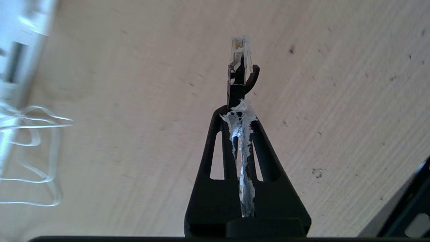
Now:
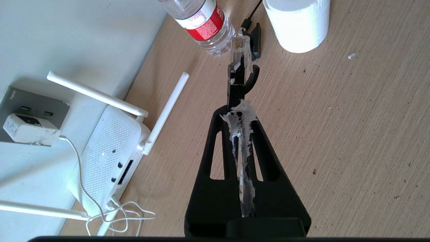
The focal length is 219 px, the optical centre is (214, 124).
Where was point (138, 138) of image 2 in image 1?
[19, 4]
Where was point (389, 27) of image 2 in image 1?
out of view
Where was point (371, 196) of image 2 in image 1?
[362, 83]
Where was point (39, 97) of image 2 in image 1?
out of view
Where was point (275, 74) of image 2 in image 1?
out of view
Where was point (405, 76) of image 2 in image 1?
out of view
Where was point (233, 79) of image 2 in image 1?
on the gripper
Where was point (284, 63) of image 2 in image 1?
out of view
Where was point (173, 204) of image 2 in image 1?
[97, 106]
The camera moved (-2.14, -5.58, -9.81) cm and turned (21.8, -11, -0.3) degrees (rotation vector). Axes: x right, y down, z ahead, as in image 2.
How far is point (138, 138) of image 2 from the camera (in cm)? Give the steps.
Same point in image 1: (19, 4)
Lens distortion: small
Corrected for the turn = (19, 4) rotated by (-21.8, 11, 0.3) degrees = (100, 105)
Parallax in x = 100 − 138 = -38 px
Pixels from centre = 100 − 214 = -114 px
Depth = (focal length × move right − pixels from centre × move ahead) ÷ parallax = (219 × (-2.14) − (-114) × (-9.81)) ÷ (-38) = (-468.66 − 1118.34) ÷ (-38) = -1587 ÷ (-38) = 41.8 cm
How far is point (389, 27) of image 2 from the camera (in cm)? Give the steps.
Same point in image 1: out of view, so can't triangulate
Estimated depth ≈ 29.4 cm
